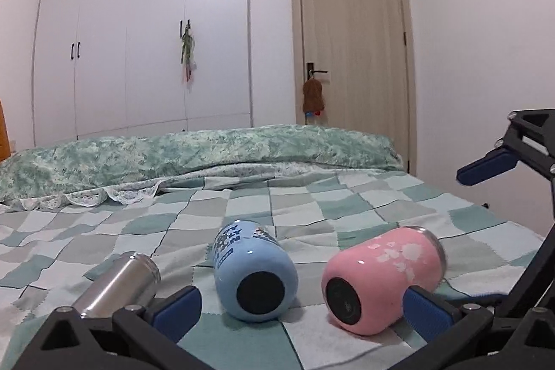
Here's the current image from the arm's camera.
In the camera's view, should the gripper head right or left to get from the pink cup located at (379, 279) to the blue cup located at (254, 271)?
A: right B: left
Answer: B: left
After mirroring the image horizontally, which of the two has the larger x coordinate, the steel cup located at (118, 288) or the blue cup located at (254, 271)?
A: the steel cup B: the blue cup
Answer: A: the steel cup
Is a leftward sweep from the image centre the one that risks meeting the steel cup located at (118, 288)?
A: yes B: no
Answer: A: yes
